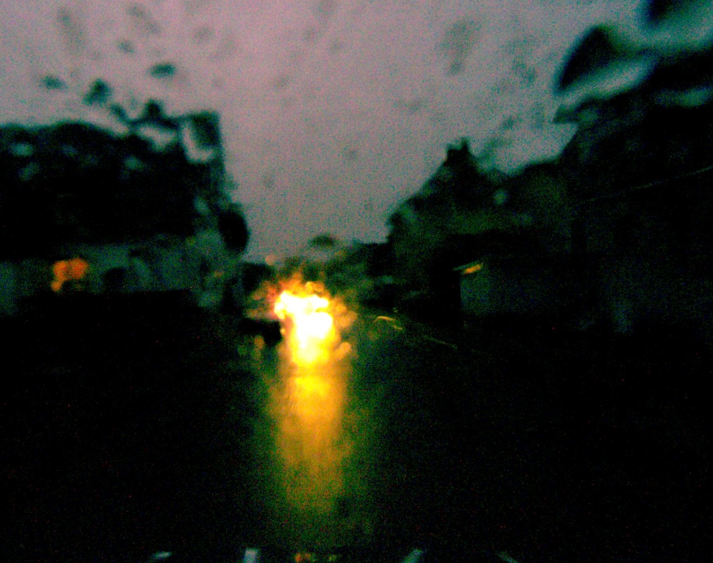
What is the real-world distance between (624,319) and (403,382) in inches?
297

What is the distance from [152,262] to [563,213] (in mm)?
14544

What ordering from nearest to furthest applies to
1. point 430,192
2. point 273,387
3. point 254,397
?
point 254,397 < point 273,387 < point 430,192

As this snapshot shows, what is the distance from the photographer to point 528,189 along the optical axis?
37354 millimetres

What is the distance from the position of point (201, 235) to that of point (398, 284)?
2695cm

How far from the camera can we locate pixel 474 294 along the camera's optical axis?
18268mm

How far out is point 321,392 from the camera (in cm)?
873

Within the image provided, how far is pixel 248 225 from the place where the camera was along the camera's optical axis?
4615 centimetres

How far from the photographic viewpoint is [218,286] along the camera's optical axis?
2454 cm

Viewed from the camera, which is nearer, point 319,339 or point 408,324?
point 319,339

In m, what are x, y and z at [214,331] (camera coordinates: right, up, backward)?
(-6.41, -2.28, -21.43)

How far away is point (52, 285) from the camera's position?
1750cm

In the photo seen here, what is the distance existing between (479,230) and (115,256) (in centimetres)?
2600

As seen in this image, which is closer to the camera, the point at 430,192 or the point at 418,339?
the point at 418,339

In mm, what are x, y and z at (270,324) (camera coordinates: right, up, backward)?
(-3309, -1670, -18614)

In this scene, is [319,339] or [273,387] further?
[319,339]

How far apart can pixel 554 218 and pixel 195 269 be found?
43.5ft

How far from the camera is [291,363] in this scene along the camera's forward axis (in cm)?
1233

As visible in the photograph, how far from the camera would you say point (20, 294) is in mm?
14737

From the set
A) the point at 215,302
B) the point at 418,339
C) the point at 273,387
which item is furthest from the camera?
the point at 215,302

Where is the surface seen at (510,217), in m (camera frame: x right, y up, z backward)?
(10.21, 4.34, -36.97)

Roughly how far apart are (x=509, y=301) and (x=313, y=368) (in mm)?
7657

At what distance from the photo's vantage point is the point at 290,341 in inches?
707
